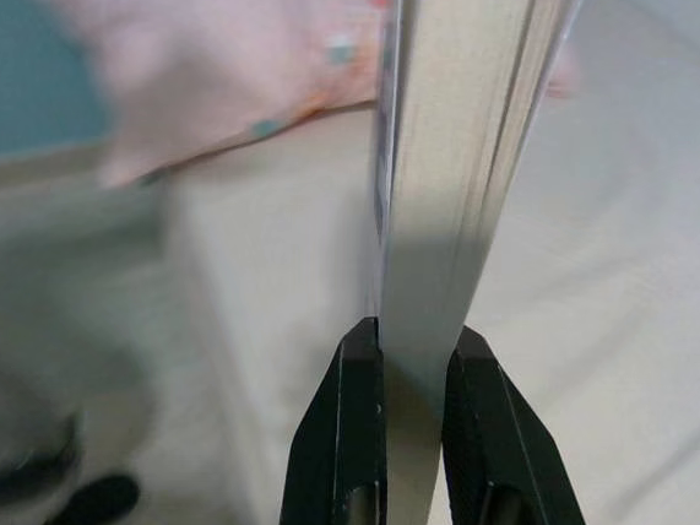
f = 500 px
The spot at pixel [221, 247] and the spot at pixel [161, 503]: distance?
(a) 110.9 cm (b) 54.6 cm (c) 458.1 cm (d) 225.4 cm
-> b
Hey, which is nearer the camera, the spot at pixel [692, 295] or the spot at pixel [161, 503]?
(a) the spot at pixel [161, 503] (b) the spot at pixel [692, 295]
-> b
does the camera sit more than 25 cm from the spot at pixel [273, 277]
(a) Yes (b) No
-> a
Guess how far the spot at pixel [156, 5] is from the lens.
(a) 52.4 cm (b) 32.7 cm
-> a
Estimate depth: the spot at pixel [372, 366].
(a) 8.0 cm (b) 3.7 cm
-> a
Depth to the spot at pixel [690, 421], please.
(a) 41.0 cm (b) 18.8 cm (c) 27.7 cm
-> a
